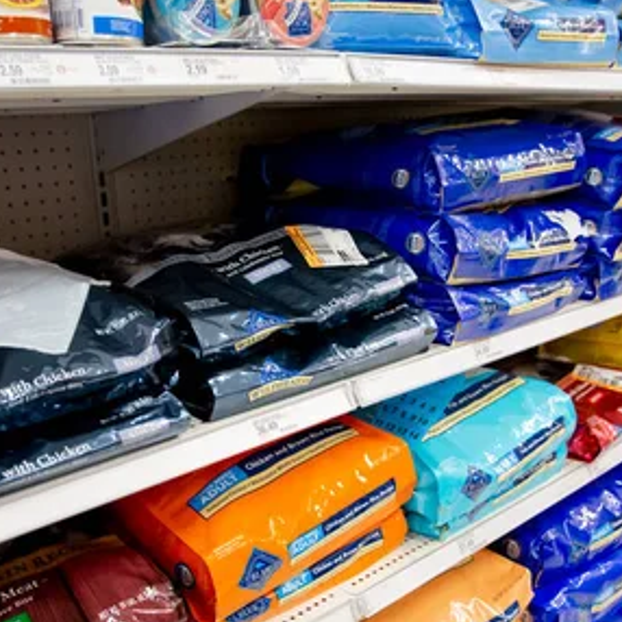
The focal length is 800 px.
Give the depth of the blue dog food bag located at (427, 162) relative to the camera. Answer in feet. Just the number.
4.4

